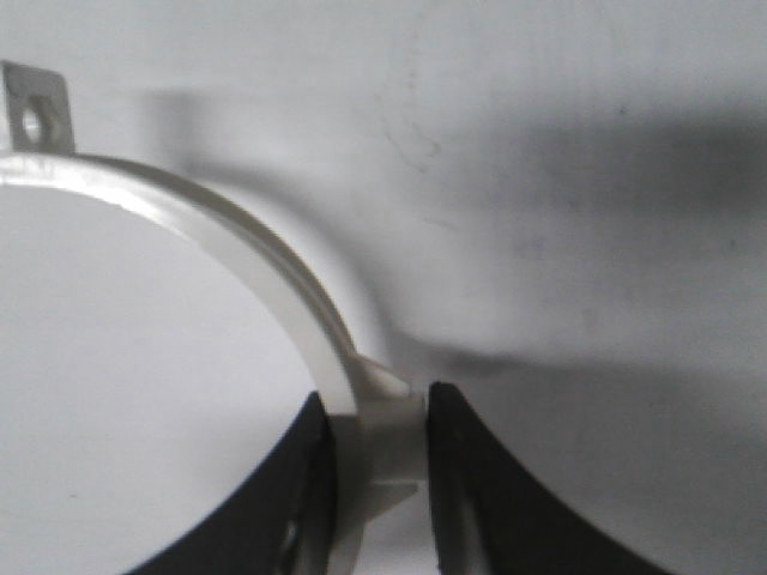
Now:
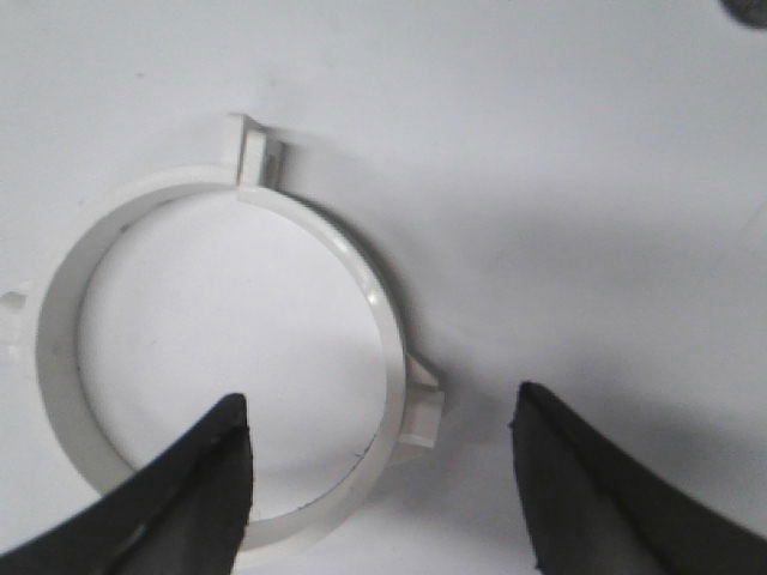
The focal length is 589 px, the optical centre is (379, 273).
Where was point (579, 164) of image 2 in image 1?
out of view
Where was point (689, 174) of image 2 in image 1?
out of view
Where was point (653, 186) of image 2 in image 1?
out of view
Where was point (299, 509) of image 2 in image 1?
out of view
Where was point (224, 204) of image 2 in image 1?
out of view
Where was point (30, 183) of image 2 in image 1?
out of view
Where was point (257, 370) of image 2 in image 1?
out of view
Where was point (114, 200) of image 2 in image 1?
out of view
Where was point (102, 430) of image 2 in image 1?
out of view
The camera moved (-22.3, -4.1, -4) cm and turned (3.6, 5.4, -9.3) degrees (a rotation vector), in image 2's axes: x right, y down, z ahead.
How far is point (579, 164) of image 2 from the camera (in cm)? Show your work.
In image 1: out of view, so can't triangulate
Depth by eye ≈ 18.7 cm
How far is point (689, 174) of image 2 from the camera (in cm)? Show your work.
In image 1: out of view, so can't triangulate
Depth by eye ≈ 18.4 cm
